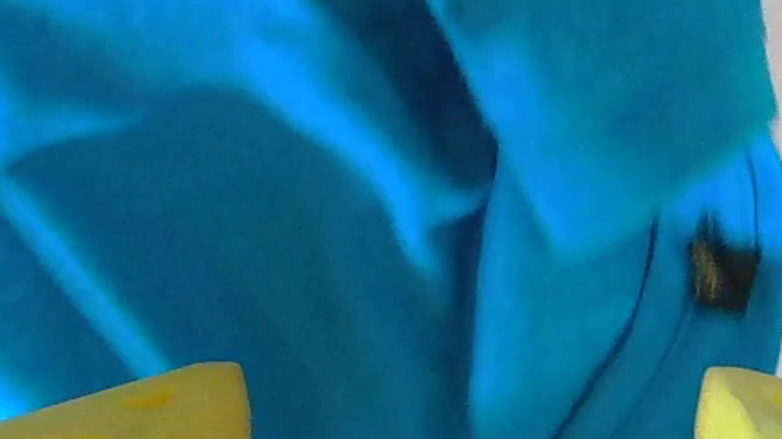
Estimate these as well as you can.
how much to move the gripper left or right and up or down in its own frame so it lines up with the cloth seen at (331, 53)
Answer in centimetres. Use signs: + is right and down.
[-2.6, -2.9]
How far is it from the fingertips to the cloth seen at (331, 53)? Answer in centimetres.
6.7
